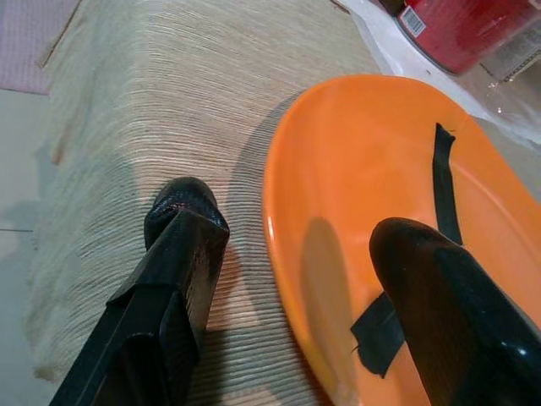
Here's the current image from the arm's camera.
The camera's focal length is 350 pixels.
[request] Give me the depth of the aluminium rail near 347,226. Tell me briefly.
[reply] I don't see any aluminium rail in this image.
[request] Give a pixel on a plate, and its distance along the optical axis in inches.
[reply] 373,169, 6.8 inches
